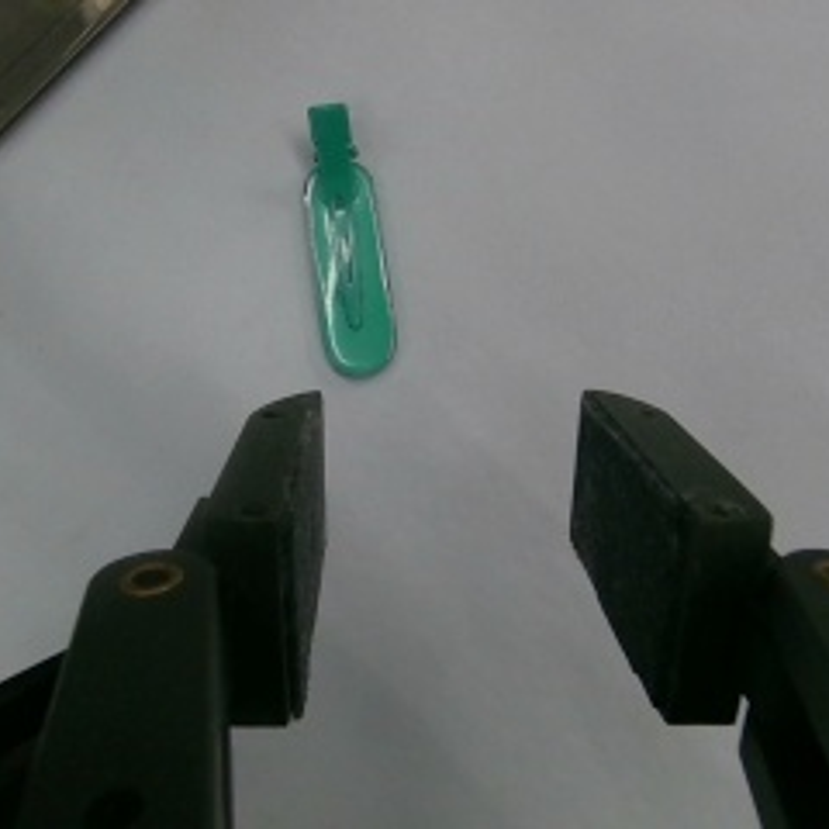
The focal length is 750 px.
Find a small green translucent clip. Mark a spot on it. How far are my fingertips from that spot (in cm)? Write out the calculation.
Where the fingertips would meet: at (451, 471), depth ≈ 11.2 cm
Small green translucent clip: at (354, 305), depth ≈ 15.3 cm
Ahead = object depth − fingertip depth = 15.3 − 11.2 = 4.1 cm
Right of the fingertips ≈ -1.6 cm
Down from the fingertips ≈ -3.1 cm
Straight-line distance = √(ahead² + right² + down²) = √(4.1² + (-1.6)² + (-3.1)²) = 5.4 cm
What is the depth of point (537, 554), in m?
0.151
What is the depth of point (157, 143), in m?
0.158
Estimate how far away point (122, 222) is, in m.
0.157
